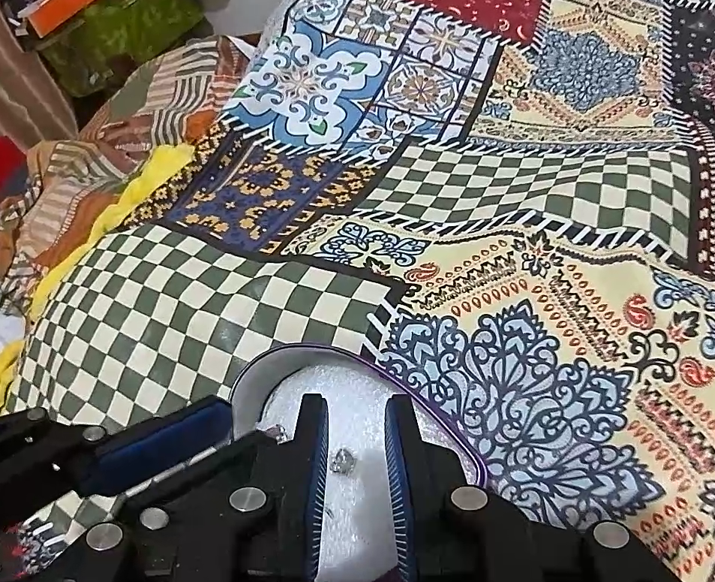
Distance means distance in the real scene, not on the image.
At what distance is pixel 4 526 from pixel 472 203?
274mm

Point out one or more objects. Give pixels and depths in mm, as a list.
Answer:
- foam (355, 520): 148 mm
- tiny sparkling stud (344, 461): 160 mm

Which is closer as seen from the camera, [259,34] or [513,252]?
[513,252]

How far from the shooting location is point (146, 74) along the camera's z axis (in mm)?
902

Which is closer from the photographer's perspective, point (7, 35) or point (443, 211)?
point (443, 211)

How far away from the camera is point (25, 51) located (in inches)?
45.91

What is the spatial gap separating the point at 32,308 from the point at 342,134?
0.356 m

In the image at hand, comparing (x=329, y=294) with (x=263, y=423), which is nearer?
(x=263, y=423)

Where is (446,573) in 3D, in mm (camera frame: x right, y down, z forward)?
(15, 46, 65)

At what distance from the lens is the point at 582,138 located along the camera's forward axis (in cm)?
30.2

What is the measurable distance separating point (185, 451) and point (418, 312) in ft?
0.367

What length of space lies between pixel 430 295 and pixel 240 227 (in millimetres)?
129

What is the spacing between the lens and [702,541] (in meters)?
0.107

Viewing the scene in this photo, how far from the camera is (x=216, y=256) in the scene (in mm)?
254

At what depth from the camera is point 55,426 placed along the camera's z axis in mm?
127

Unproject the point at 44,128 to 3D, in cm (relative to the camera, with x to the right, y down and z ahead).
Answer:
(-116.7, -61.3, 137.1)

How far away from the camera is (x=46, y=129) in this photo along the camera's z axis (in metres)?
1.376

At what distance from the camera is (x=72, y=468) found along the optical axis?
0.369ft
